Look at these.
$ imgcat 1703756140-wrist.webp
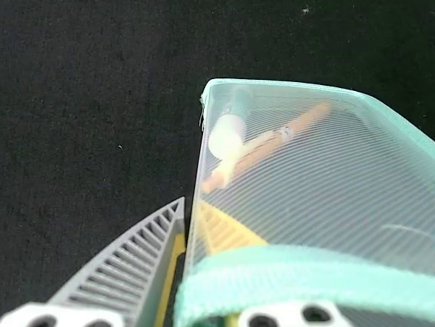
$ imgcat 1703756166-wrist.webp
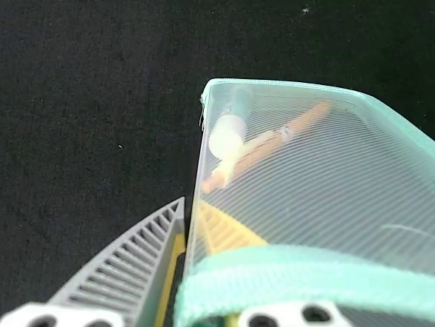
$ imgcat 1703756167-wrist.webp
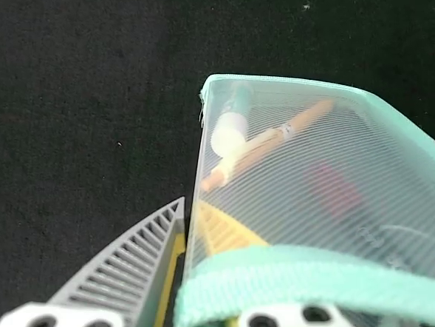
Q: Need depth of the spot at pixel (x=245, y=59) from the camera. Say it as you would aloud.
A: ten inches
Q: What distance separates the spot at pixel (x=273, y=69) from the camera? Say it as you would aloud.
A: ten inches
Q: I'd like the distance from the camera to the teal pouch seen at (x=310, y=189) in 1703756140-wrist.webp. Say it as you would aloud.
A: seven inches
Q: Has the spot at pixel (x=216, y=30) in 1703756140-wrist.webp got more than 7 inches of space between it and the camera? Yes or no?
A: yes
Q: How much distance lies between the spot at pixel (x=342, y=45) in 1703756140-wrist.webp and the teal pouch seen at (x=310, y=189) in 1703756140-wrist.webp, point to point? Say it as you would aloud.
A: five inches
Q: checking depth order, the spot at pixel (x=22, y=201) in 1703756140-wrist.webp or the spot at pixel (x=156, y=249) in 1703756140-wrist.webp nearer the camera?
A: the spot at pixel (x=156, y=249) in 1703756140-wrist.webp
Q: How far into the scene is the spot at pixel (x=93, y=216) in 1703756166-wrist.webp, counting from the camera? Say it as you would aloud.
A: ten inches
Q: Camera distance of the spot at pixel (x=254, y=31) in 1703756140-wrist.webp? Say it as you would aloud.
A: ten inches
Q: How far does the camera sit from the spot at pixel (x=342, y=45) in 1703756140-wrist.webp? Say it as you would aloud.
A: ten inches
